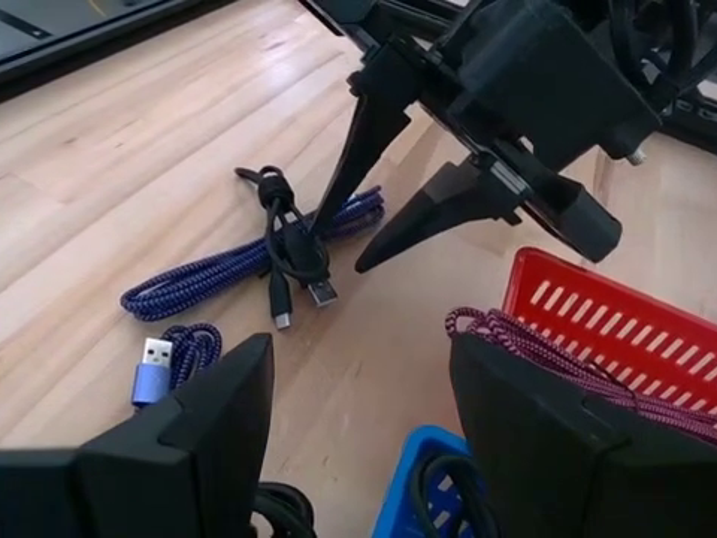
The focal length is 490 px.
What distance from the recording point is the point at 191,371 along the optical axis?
210 millimetres

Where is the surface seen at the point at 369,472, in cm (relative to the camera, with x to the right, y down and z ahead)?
(0.4, 8.7, 20.6)

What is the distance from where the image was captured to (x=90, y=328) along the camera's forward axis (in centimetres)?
22.0

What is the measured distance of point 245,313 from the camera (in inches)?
9.64

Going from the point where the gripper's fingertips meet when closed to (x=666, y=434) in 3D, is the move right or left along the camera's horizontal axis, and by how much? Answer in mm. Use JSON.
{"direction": "right", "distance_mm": 38}

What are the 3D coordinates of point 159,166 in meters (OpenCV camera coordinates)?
(-0.129, -0.066, 0.304)

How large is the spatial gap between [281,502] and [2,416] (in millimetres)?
128

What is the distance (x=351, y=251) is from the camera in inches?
11.40

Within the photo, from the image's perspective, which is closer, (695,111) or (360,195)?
(360,195)

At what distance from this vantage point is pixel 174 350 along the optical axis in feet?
0.685

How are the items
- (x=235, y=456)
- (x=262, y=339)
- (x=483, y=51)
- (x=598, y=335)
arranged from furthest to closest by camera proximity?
(x=598, y=335), (x=483, y=51), (x=262, y=339), (x=235, y=456)

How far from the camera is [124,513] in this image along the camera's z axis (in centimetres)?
4.2

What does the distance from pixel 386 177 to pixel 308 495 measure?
22.2cm

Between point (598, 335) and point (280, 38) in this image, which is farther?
point (280, 38)

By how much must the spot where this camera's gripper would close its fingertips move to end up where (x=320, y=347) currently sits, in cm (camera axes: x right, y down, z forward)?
(-2.1, 1.9, 13.1)

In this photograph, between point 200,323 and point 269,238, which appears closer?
point 200,323

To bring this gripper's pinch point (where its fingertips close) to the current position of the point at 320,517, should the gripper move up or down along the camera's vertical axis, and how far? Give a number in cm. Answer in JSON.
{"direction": "down", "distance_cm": 7.8}

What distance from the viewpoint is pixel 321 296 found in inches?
9.93

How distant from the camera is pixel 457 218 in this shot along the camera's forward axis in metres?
0.224

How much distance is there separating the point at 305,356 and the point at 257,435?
0.148m

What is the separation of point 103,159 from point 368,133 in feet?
0.616

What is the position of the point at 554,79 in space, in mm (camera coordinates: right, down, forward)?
(61, -59, 156)

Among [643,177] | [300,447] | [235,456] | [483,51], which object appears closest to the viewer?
[235,456]

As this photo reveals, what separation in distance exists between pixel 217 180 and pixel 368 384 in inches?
6.53

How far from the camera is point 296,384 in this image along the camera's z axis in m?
0.225

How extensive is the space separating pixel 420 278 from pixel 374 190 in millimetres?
64

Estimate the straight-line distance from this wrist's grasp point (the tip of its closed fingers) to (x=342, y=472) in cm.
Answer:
11.4
